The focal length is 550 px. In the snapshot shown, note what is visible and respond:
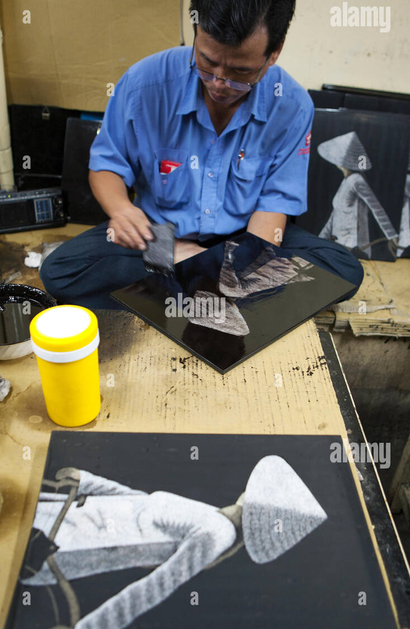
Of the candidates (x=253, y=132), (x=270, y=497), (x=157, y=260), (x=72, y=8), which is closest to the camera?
(x=270, y=497)

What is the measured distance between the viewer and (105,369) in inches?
46.6

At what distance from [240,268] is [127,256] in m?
0.47

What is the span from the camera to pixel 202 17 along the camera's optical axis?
1432 mm

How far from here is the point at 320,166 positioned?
2338 millimetres

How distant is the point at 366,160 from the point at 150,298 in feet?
4.62

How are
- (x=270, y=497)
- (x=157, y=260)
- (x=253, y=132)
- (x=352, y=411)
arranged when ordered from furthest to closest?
1. (x=253, y=132)
2. (x=157, y=260)
3. (x=352, y=411)
4. (x=270, y=497)

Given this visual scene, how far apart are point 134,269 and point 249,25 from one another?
0.75m

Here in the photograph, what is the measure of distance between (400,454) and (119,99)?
175cm

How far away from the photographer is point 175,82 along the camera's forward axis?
69.2 inches

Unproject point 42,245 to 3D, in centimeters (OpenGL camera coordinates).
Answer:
(-68, 29, -230)

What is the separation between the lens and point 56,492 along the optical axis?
90cm

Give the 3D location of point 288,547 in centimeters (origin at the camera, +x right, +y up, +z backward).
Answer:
(13, -36, -85)

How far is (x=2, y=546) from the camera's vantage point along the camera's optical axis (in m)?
0.84

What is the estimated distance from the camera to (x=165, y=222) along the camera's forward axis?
6.27 ft

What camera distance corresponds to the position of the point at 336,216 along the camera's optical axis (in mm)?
2359

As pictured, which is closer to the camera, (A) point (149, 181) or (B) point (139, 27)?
(A) point (149, 181)

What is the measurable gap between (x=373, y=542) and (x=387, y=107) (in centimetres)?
212

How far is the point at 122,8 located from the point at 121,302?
1512 millimetres

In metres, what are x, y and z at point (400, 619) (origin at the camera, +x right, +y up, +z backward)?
(0.29, -0.45, -0.80)

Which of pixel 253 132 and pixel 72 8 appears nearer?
pixel 253 132

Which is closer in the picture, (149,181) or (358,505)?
(358,505)

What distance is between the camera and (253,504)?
0.90 metres
